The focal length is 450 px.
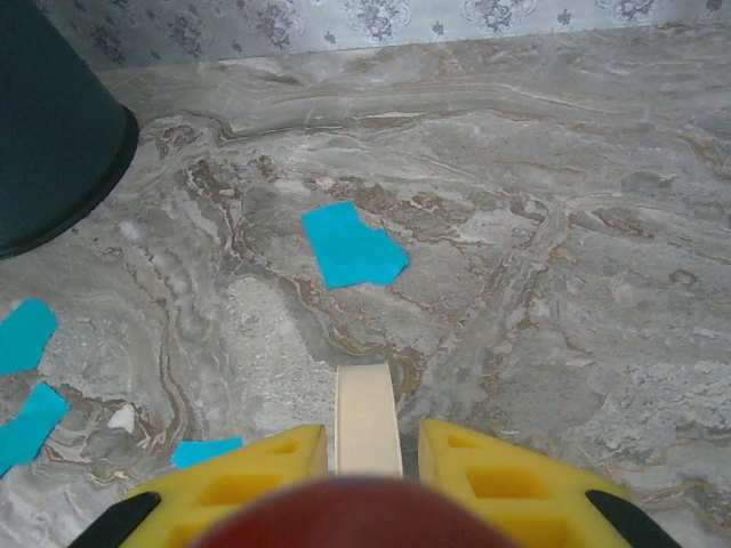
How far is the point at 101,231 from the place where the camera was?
41.5cm

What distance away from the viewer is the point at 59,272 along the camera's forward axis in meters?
0.397

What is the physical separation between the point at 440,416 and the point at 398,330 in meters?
0.062

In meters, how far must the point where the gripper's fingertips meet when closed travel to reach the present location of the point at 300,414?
0.198

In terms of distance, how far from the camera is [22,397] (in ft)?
1.094

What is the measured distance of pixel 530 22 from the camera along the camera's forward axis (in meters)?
0.417

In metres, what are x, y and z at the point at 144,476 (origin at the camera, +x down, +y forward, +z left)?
(0.128, 0.280, 0.141)

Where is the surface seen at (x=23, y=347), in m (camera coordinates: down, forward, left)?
(0.060, 0.359, 0.279)

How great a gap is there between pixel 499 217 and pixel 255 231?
195 millimetres

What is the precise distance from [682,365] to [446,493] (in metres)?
0.246

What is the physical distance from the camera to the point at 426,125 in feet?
1.287

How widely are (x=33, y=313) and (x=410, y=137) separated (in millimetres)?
357

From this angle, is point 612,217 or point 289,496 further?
point 612,217

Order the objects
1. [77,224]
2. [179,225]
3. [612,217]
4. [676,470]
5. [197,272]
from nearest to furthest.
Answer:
[676,470] → [612,217] → [197,272] → [179,225] → [77,224]

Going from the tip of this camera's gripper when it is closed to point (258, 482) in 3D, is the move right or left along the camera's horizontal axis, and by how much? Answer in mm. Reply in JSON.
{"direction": "left", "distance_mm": 19}

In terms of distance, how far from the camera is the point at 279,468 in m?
0.071

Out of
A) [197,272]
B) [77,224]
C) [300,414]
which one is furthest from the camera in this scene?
[77,224]

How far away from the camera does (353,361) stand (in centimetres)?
29.0

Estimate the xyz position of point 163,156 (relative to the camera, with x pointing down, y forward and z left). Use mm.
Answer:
(-120, 454, 208)

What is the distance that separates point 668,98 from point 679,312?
0.624 feet

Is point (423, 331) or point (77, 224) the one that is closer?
point (423, 331)

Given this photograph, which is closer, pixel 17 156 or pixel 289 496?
pixel 289 496

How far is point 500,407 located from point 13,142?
0.428 meters

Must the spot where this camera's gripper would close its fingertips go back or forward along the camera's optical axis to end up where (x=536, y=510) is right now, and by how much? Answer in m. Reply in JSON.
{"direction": "back", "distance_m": 0.035}

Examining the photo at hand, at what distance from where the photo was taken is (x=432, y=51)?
1.466 feet

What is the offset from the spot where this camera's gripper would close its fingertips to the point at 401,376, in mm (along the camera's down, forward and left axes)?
(28, 185, -20)

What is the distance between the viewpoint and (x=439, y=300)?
0.984 ft
